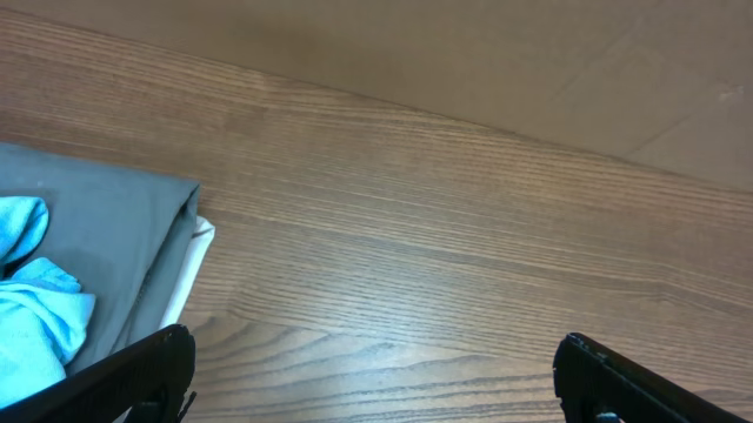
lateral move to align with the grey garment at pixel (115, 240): 0.16 meters left.
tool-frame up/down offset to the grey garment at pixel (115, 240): 0.05 meters down.
